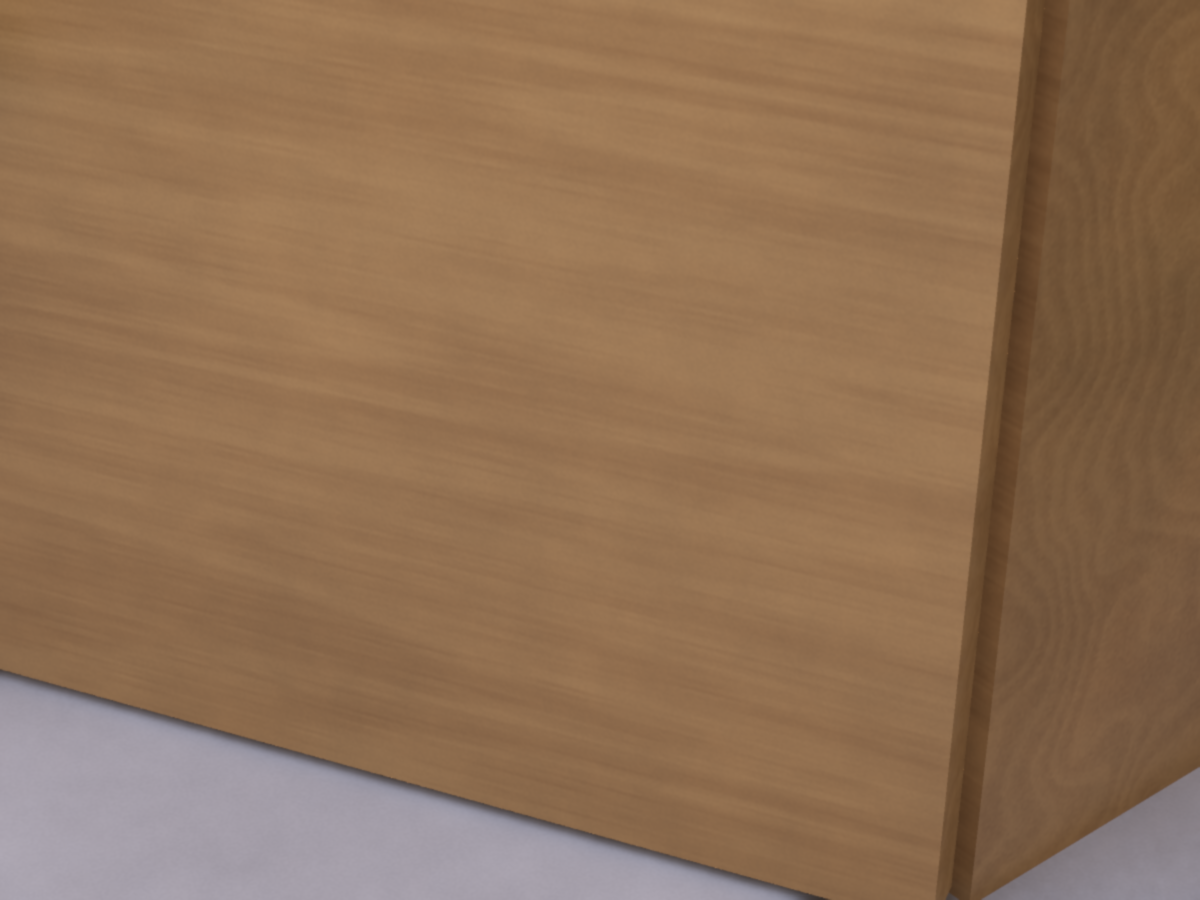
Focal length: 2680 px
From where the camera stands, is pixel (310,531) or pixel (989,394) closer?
Pixel (989,394) sits closer.
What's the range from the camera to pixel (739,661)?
Pixel (739,661) sits about 54.1 cm away.
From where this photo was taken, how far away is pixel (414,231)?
The camera is 52.1 cm from pixel (414,231).
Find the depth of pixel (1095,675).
Depth: 56.0 cm.
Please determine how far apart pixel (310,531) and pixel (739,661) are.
Roughly 9.7 cm.
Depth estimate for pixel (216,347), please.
Roughly 55.5 cm from the viewpoint.
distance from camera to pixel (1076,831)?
It's about 58.2 cm away.
